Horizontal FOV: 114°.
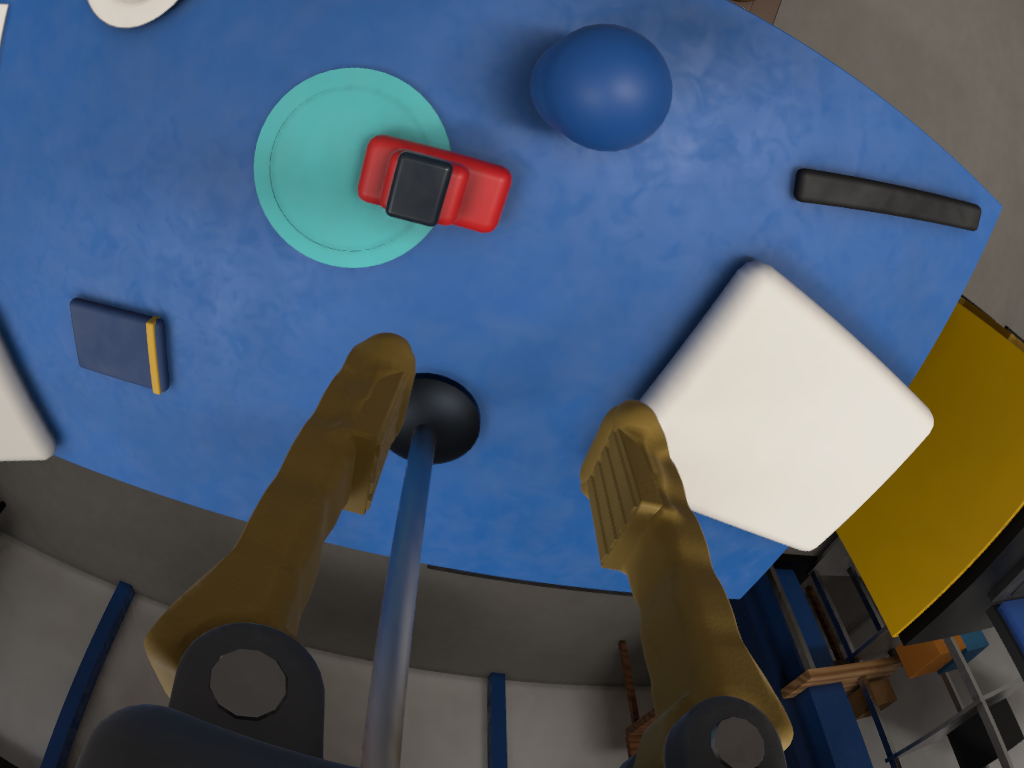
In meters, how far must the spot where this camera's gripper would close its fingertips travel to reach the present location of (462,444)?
0.44

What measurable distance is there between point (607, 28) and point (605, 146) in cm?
7.9

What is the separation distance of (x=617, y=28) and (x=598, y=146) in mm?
81

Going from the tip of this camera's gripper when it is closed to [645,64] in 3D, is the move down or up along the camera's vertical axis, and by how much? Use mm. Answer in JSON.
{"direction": "up", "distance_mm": 201}

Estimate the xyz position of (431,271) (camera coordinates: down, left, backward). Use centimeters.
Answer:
(-10.8, 7.7, -47.9)

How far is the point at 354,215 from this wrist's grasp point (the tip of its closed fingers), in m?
0.38

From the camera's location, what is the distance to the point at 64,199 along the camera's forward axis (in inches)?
15.65

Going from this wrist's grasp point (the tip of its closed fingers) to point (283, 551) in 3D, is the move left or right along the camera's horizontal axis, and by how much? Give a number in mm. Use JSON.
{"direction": "left", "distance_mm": 31}

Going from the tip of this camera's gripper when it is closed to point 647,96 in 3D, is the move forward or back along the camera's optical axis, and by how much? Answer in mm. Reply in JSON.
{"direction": "forward", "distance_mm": 132}

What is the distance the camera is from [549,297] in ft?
1.63

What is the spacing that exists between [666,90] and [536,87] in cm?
10.0

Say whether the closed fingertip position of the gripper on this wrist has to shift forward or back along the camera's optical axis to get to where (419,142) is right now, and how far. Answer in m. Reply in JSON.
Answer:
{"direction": "forward", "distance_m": 0.274}

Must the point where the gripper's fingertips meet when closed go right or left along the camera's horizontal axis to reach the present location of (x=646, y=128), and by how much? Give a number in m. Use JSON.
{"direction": "right", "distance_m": 0.087}

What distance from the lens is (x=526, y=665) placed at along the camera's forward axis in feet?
8.08

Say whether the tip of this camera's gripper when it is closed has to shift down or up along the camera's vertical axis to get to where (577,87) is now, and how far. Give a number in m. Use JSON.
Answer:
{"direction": "up", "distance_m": 0.187}

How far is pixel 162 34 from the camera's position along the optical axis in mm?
325

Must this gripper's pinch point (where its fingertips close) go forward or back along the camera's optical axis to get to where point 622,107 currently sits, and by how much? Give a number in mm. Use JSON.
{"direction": "forward", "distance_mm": 135}

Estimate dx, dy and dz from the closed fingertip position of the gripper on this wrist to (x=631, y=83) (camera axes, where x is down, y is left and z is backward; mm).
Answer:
(-187, -73, -126)

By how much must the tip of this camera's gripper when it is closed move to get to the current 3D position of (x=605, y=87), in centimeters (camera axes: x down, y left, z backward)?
(-18.3, -5.7, -12.8)

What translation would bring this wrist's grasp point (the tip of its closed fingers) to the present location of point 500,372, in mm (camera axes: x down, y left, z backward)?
(-21, 10, -407)
